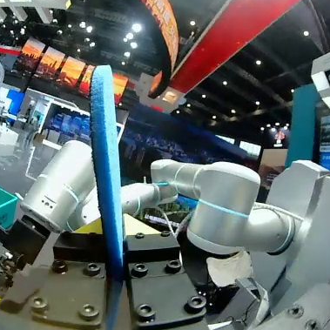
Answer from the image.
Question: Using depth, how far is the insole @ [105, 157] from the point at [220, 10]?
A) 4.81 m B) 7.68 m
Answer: A

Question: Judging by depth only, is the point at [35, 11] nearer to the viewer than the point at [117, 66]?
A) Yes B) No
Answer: A

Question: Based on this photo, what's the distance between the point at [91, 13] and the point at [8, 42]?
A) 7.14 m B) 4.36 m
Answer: B

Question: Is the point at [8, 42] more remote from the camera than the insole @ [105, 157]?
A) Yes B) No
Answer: A

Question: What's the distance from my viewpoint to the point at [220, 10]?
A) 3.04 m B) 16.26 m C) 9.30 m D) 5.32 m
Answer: A

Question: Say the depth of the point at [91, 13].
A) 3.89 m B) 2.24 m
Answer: A

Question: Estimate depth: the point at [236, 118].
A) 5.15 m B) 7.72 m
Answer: B

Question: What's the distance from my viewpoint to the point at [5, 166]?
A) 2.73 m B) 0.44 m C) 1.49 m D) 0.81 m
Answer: A

